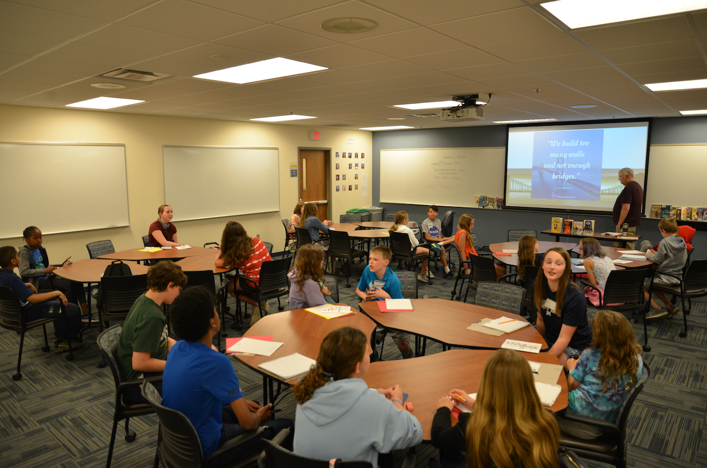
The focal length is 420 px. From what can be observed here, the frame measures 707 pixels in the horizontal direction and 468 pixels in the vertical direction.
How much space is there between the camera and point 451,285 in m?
6.93

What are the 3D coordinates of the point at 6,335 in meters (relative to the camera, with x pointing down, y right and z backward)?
(1.19, -4.08, -4.98)

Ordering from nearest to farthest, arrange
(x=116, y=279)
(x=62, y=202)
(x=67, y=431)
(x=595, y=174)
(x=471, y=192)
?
(x=67, y=431) < (x=116, y=279) < (x=62, y=202) < (x=595, y=174) < (x=471, y=192)

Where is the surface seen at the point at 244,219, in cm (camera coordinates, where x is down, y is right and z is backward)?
(-31, -232, -902)

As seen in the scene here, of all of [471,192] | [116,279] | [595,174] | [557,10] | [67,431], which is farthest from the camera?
[471,192]

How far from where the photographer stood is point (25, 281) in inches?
184

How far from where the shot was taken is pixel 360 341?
1781 millimetres

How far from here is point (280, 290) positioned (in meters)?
5.02

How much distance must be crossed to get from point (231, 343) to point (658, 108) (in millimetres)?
7136

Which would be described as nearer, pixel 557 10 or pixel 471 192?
pixel 557 10

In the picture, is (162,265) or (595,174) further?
(595,174)

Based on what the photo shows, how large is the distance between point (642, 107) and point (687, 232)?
2.00 meters

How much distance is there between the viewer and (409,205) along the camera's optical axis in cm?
1137

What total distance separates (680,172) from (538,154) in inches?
97.6

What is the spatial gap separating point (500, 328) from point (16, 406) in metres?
3.89

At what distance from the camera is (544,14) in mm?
2469

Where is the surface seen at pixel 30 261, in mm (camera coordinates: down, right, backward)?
(304, -3594, -4719)

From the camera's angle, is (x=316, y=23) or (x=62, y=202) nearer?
(x=316, y=23)

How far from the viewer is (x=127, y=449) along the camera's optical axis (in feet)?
9.58

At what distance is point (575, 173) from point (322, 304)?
734 centimetres

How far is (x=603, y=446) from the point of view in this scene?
2203 millimetres

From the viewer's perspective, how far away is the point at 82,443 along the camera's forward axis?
118 inches

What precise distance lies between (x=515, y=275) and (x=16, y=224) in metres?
6.80
